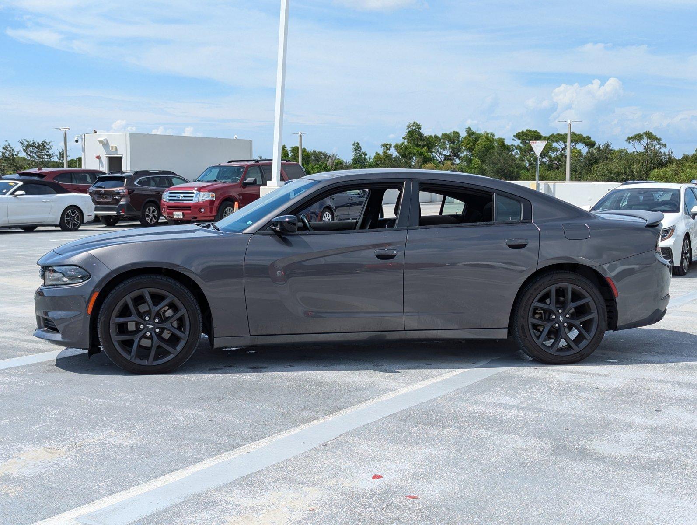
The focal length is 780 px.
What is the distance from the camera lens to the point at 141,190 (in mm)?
25359

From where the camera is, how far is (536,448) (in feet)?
14.4

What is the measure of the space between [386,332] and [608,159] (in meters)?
61.7

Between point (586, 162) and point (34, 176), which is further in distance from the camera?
point (586, 162)

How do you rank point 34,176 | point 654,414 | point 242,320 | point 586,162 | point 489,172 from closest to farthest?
point 654,414, point 242,320, point 34,176, point 489,172, point 586,162

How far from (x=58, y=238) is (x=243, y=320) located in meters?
15.4

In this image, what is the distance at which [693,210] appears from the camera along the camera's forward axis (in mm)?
13109

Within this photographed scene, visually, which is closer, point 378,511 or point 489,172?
point 378,511

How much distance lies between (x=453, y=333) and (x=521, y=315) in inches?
22.7

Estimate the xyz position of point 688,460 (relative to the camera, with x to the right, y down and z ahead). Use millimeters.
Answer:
(1838, 1070, 4219)

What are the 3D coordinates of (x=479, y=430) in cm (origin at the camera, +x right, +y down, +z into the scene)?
(79, 101, 470)

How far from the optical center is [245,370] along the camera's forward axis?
242 inches

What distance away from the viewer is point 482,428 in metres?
4.73

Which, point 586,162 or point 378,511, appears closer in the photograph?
point 378,511

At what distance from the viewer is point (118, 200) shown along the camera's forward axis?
82.0ft

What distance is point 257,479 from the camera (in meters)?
3.91

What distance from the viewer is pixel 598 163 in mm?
62719

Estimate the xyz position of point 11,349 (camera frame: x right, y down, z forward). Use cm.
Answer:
(-296, 77, 687)

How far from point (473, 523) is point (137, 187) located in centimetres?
2342

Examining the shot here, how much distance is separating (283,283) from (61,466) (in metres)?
2.30

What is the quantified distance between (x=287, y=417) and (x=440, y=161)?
75.8 metres

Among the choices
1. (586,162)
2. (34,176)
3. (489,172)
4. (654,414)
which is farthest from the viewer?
(586,162)

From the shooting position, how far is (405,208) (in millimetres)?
6285
